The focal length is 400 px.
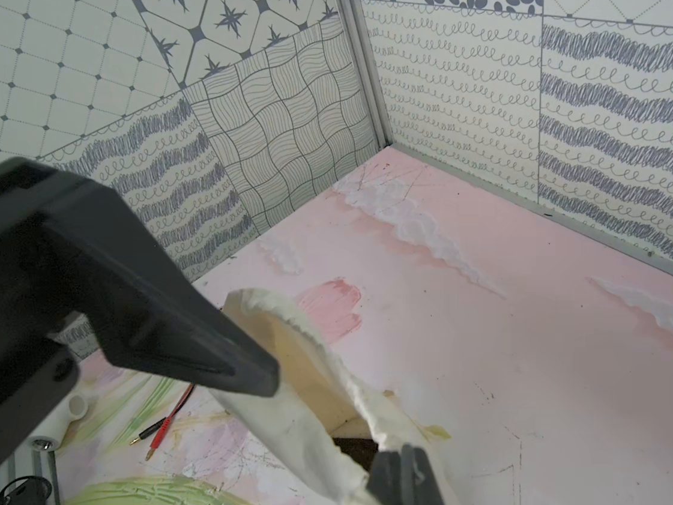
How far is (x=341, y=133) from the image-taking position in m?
0.86

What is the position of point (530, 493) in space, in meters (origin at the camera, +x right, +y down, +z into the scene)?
(0.186, 0.213, 0.364)

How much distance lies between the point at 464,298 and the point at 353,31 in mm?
531

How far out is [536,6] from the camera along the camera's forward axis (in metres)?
0.45

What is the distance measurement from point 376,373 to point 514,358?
170 mm

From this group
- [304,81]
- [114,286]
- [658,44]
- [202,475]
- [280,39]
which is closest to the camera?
[114,286]

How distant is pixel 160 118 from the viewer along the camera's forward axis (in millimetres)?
672

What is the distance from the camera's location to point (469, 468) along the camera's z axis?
39.9cm

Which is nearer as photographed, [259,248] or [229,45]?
[229,45]

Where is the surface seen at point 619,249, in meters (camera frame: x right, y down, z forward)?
(0.401, -0.004, 0.515)

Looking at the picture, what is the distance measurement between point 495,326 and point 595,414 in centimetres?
14.2

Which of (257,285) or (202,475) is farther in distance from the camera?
(257,285)

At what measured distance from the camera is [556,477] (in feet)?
1.20

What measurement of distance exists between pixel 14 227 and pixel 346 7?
0.76 metres

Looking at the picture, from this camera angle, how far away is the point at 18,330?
0.463 ft

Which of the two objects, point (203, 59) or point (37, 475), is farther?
point (203, 59)

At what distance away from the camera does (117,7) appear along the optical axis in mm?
588

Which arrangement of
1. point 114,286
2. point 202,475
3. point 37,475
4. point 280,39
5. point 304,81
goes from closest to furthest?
point 114,286, point 202,475, point 37,475, point 280,39, point 304,81

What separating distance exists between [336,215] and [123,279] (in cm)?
63.9

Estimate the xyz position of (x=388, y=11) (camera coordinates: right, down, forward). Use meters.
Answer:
(0.093, -0.388, 0.681)

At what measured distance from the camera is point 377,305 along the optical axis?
58.0cm

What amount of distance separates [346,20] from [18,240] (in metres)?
0.76

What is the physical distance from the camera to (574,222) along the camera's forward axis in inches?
22.60
